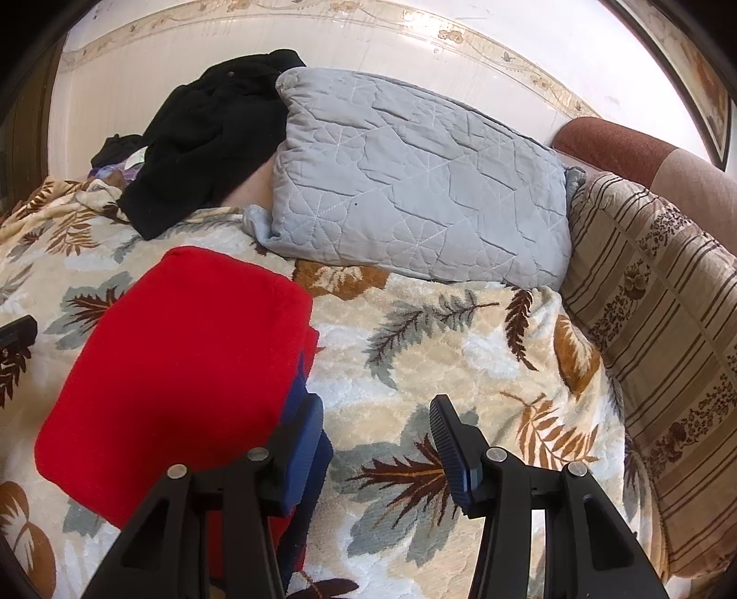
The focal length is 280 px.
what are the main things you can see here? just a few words folded red cloth, grey quilted pillow, black clothing, patterned blanket, striped cushion, gripper fingers
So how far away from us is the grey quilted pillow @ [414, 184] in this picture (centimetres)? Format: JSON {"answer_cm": 35.5}
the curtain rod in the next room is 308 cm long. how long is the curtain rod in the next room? the curtain rod is 308 cm long.
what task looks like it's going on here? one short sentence it looks like a gripper is being used to handle or fold clothes on a bed or couch.
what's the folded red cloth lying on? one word blanket
